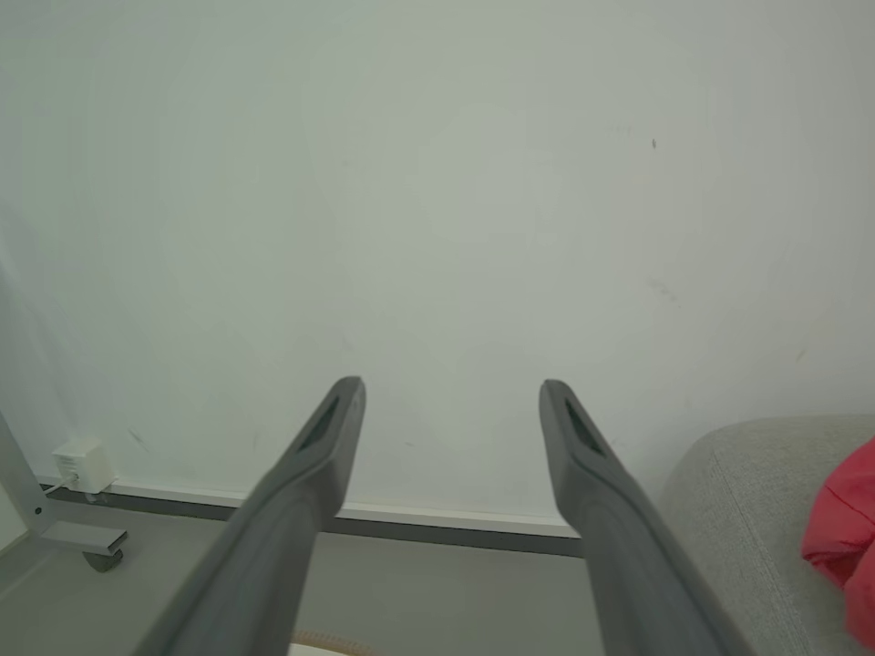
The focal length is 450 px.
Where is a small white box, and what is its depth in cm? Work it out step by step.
Pixel: (80, 456)
Edges: (73, 440), (94, 493)
Size in the image = sqrt((94 - 73)^2 + (493 - 440)^2) = 57 px
Physical size ≈ 11.2 cm
Distance = focal length * physical size / size in the image = 450 * 11.2 / 57 = 88.4 cm
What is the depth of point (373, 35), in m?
0.484
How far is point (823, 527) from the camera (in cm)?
25.1
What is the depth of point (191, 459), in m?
0.820
